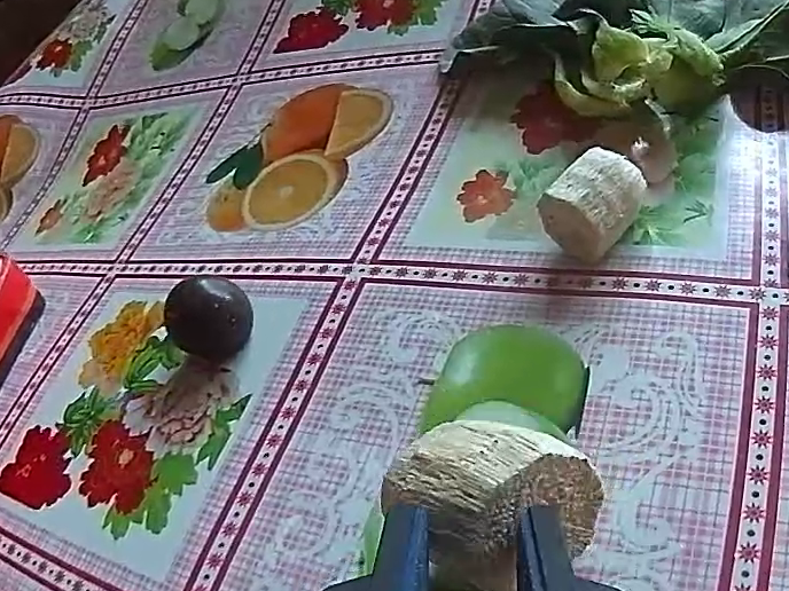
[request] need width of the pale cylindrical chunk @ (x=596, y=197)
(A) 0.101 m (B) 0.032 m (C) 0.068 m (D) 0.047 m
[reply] (B) 0.032 m
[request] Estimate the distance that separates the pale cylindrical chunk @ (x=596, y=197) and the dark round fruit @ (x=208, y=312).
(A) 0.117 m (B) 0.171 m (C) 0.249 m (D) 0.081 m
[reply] (A) 0.117 m
